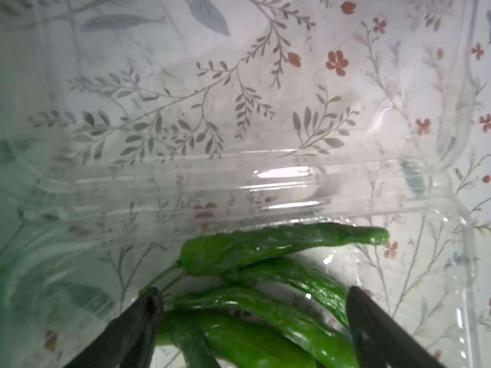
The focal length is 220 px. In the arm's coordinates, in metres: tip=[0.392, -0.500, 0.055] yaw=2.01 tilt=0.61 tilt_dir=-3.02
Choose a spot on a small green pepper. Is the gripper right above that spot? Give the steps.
Small green pepper: at (279, 269)
Spot straight below the gripper: (241, 276)
Offset right in the picture: about 0.021 m
Offset up in the picture: about 0.002 m
Picture right, in the arm's axes = (cos(yaw), sin(yaw)) = (cos(2.01), sin(2.01)) = (-0.425, 0.905)
Picture up, in the arm's axes = (-sin(yaw), cos(yaw)) = (-0.905, -0.425)
Move = offset right * picture right + offset up * picture up = 0.021 * (-0.425, 0.905) + 0.002 * (-0.905, -0.425) = (-0.011, 0.018) m
Target = tip + move = (0.392, -0.500) + (-0.011, 0.018) = (0.381, -0.482) m
Length of the move = sqrt((-0.011)^2 + 0.018^2) = 0.021 m
Lined up (within 0.02 m)? 0.021 >= 0.02, so no
